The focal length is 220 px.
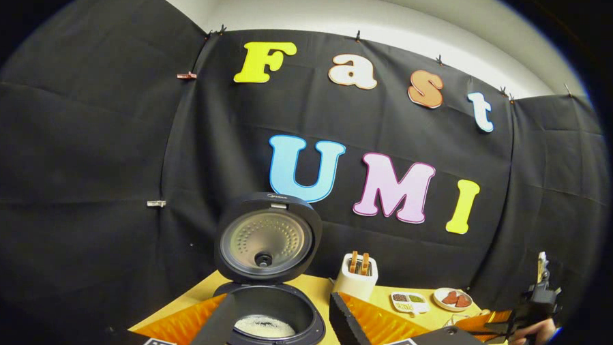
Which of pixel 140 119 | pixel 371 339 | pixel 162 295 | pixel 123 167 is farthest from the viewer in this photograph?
pixel 162 295

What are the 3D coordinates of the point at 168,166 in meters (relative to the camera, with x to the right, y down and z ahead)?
(-0.664, -0.051, 0.911)

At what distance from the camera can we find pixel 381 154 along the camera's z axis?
0.933 m

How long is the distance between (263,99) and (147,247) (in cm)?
98.2

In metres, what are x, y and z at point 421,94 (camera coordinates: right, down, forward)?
(0.576, -0.458, 0.926)

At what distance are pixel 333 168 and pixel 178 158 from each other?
2.435 feet

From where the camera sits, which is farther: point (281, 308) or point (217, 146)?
point (217, 146)

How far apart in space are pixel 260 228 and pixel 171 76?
3.245 feet

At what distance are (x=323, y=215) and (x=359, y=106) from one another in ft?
1.931

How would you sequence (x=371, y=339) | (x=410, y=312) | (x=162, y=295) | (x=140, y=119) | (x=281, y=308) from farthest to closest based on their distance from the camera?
(x=162, y=295), (x=140, y=119), (x=410, y=312), (x=281, y=308), (x=371, y=339)

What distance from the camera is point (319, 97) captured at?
0.970 metres

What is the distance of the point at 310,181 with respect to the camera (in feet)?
3.108

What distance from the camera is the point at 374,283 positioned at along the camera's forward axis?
594mm

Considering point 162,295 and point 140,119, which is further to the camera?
point 162,295

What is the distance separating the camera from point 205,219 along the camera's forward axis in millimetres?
954

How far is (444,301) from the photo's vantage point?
2.100 ft

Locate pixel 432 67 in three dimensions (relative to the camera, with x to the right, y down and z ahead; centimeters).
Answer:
(69.8, -67.5, 92.0)

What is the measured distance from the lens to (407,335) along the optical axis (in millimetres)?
68

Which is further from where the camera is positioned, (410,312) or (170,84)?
(170,84)

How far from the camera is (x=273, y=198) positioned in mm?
411

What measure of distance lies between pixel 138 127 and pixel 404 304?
134.7cm

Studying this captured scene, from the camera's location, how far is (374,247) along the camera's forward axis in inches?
36.00

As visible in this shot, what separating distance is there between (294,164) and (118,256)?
0.905 meters
